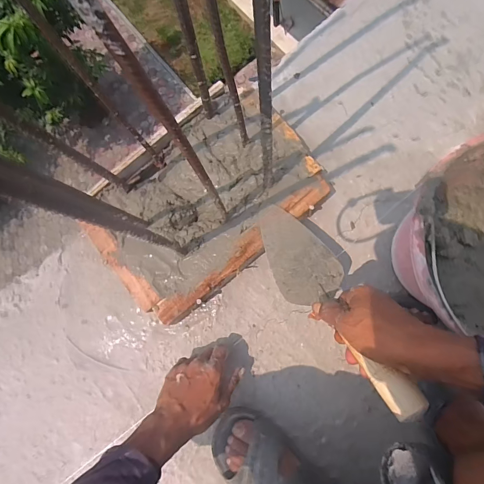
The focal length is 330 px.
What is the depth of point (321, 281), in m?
0.394
